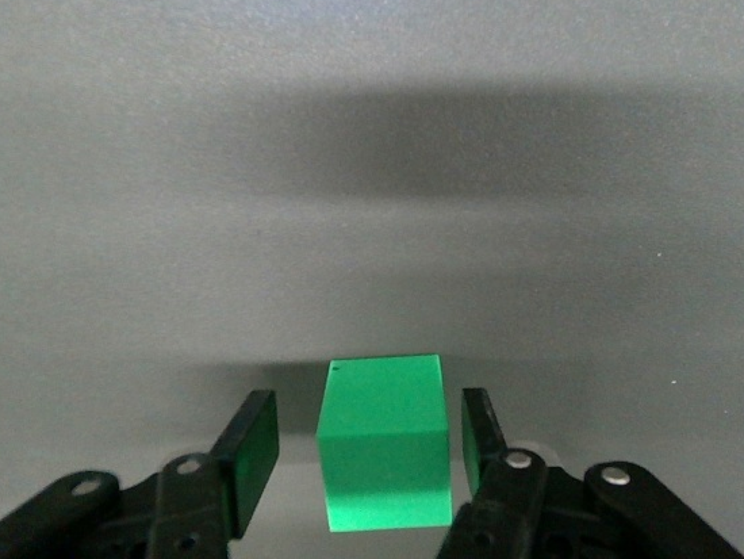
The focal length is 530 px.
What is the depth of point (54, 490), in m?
0.10
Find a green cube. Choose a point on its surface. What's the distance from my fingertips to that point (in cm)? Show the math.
Where the fingertips would meet: at (370, 438), depth ≈ 16.4 cm
Green cube: at (384, 440), depth ≈ 13.2 cm
Forward = object depth − fingertip depth = 13.2 − 16.4 = -3.2 cm
Right of the fingertips ≈ 0.6 cm
Down from the fingertips ≈ -1.2 cm
Distance = √(forward² + right² + down²) = √((-3.2)² + 0.6² + (-1.2)²) = 3.5 cm
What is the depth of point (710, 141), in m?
0.14
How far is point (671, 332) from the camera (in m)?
0.16
